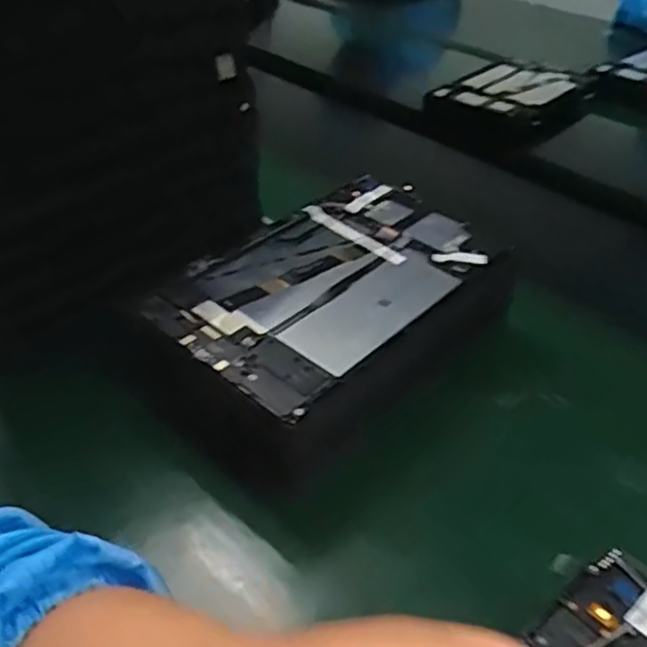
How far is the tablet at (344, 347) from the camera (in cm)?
45.4
